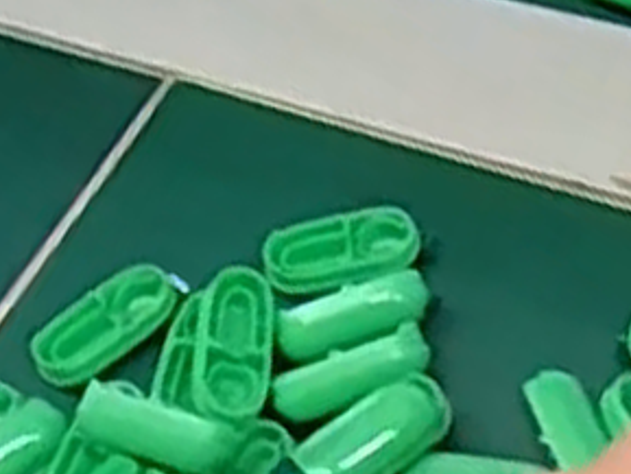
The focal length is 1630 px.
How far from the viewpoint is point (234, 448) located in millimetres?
332

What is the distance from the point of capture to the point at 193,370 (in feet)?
1.116

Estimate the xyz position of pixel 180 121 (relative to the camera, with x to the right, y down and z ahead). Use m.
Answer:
(-0.035, -0.030, 0.418)

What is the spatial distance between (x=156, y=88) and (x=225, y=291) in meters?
0.088

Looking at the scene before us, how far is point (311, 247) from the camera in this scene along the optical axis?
1.192ft

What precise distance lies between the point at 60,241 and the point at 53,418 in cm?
6.1

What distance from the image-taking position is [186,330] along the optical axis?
1.137ft

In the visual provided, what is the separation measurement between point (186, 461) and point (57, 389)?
1.87 inches

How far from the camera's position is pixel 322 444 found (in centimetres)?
31.9

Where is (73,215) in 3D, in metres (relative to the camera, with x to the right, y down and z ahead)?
(-0.059, -0.005, 0.401)

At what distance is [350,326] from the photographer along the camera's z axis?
342 mm

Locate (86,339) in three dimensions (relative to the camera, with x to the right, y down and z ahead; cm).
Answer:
(-5.1, 2.3, 36.4)

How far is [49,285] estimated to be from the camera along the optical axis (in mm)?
397

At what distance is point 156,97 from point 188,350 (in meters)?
0.094

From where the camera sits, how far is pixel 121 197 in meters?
0.411

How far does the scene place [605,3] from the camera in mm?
403
